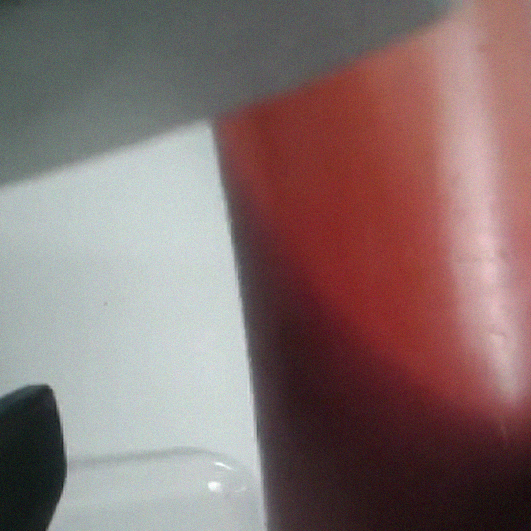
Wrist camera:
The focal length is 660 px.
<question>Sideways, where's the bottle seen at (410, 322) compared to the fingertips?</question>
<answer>1.1 cm to the right</answer>
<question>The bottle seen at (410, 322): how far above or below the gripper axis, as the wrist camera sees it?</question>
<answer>3.6 cm up</answer>
